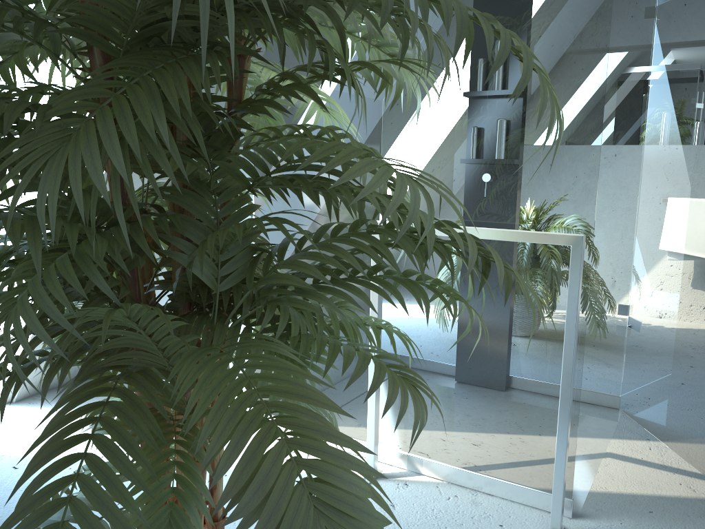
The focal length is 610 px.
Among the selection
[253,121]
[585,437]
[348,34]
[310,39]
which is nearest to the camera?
[310,39]

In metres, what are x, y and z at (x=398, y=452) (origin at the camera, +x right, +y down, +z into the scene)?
(0.16, 0.65, 2.11)

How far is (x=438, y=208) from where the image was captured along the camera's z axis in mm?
1927

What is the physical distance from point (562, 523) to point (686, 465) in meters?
0.69

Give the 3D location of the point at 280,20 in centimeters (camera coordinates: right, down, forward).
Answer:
(-9, -31, 77)

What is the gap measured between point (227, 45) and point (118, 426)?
49 cm

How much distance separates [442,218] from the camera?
75.7 inches

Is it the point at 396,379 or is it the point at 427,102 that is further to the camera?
the point at 427,102

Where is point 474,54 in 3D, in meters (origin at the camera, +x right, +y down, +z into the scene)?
(0.36, -0.62, 1.81)

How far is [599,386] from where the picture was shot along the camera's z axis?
272 cm

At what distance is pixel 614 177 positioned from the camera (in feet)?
8.46

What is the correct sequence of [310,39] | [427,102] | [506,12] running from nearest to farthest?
[310,39] → [506,12] → [427,102]

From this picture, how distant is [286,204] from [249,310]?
1446mm

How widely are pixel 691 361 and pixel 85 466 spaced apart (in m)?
2.03

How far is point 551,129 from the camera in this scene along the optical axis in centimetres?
75

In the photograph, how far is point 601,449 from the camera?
2.29 metres

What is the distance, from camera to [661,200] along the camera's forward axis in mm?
2379

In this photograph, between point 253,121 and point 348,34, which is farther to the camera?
point 348,34

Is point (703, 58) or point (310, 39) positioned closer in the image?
point (310, 39)

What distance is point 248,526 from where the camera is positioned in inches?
21.2

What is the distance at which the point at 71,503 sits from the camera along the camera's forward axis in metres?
0.65

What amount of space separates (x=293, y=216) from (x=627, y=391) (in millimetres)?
1617

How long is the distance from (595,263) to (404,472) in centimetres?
127
